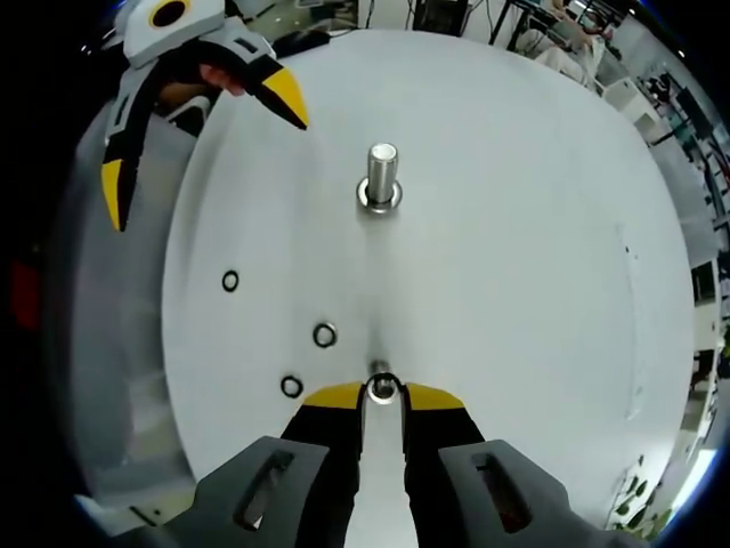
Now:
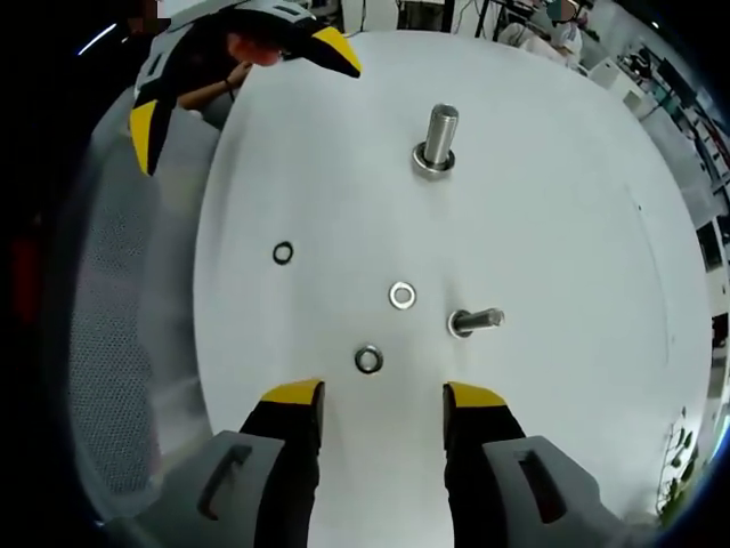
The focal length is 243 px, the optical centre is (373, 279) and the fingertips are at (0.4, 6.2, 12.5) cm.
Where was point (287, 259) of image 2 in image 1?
[233, 287]
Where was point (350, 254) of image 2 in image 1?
[284, 289]
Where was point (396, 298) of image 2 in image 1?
[319, 337]
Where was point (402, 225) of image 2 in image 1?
[335, 265]
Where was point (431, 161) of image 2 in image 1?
[374, 200]
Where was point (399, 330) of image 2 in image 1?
[319, 366]
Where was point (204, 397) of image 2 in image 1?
[167, 392]
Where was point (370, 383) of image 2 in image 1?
[294, 404]
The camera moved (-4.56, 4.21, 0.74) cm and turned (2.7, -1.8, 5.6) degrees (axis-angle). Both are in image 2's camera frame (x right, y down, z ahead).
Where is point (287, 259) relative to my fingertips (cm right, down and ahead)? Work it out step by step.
Match in image 1: (233, 287)
Lens distortion: too large to triangulate
Depth ≈ 17.7 cm
Right of the camera ≈ -6.6 cm
Down from the camera ≈ -1.6 cm
Offset = (right, down, depth) - fingertips = (-6.6, -1.6, 17.7) - (0.4, 6.2, 12.5) = (-7.0, -7.8, 5.2) cm
Between the fingers? no
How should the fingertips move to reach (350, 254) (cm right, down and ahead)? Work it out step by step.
Match in image 1: (284, 289)
Lens distortion: too large to triangulate
Depth ≈ 17.6 cm
Right of the camera = (x - centre x) * depth / focal length = (350 - 373) * 17.6 / 243 = -1.7 cm
Down from the camera = (y - centre y) * depth / focal length = (254 - 279) * 17.6 / 243 = -1.8 cm
Offset = (right, down, depth) - fingertips = (-1.7, -1.8, 17.6) - (0.4, 6.2, 12.5) = (-2.1, -8.0, 5.1) cm
Between the fingers? no
